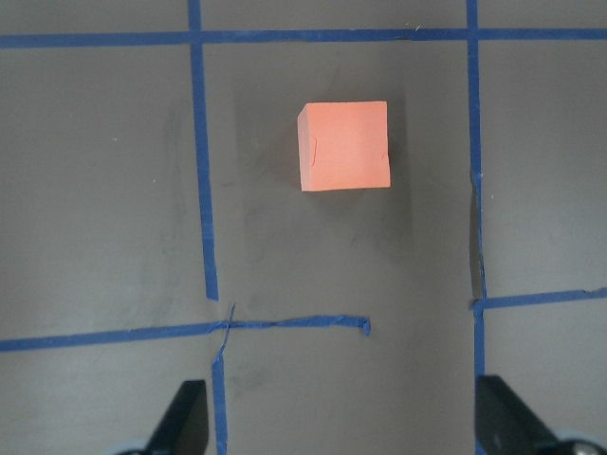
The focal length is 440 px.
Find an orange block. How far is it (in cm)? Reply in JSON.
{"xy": [342, 136], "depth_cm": 31.4}
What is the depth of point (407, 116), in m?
0.377
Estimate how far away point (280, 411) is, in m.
0.387
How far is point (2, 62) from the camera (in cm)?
33.4
